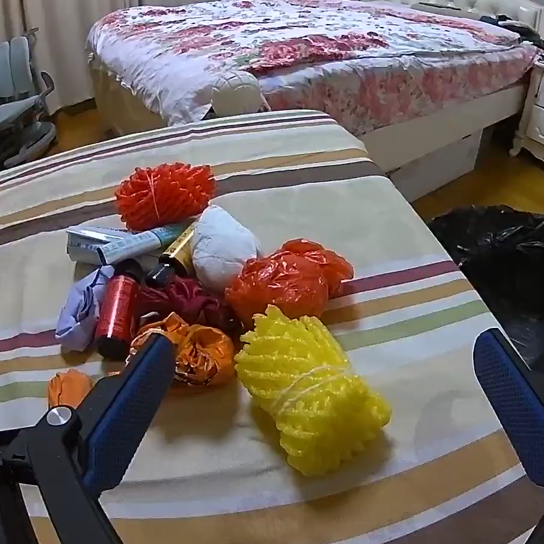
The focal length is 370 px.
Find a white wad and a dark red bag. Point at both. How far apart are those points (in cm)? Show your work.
White wad: at (222, 246), depth ≈ 21.7 cm
Dark red bag: at (186, 300), depth ≈ 19.9 cm
Offset across the image ≈ 3.5 cm
Depth offset = 21.7 - 19.9 = 1.8 cm
Straight-line distance = √(offset across the image² + depth offset²) = √(3.5² + 1.8²) = 3.9 cm
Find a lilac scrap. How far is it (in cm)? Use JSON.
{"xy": [80, 318], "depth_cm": 18.2}
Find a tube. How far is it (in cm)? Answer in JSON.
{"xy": [120, 243], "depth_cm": 21.8}
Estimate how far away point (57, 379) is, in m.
0.152
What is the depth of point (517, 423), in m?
0.075
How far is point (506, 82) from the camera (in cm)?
137.5
